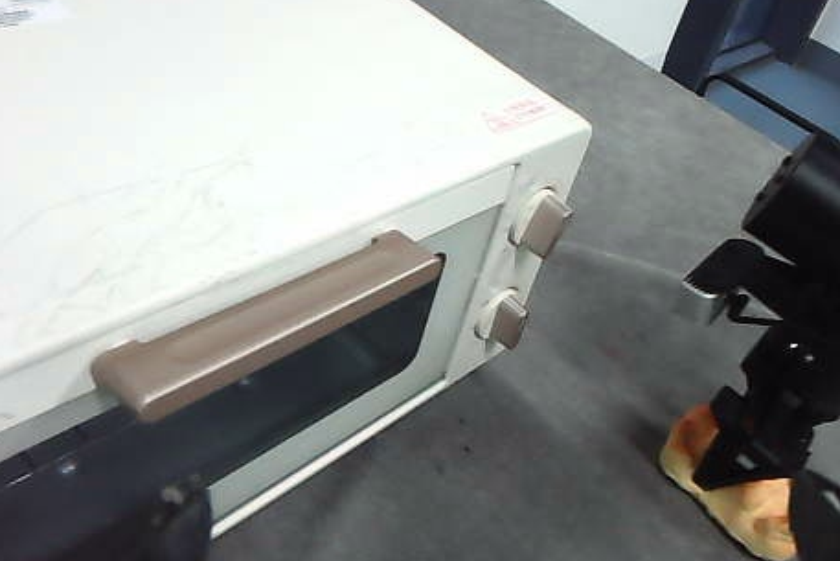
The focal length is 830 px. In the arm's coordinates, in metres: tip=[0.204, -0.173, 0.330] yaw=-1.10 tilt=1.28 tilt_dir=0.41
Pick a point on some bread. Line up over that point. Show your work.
Bread: pixel (739, 501)
Spot straight below the gripper: below the picture
Gap right in the picture ≈ 0.203 m
Gap up in the picture ≈ 0.250 m
Picture right, in the arm's axes = (cos(yaw), sin(yaw)) = (cos(-1.10), sin(-1.10)) = (0.454, -0.891)
Picture up, in the arm's axes = (-sin(yaw), cos(yaw)) = (0.891, 0.454)
Move = gap right × picture right + gap up × picture up = 0.203 × (0.454, -0.891) + 0.250 × (0.891, 0.454) = (0.315, -0.067) m
Target = tip + move = (0.204, -0.173) + (0.315, -0.067) = (0.519, -0.240) m
Length of the move = √(0.315² + (-0.067)²) = 0.322 m
Lined up before moving (within 0.02 m)? 0.322 ≥ 0.02, so no
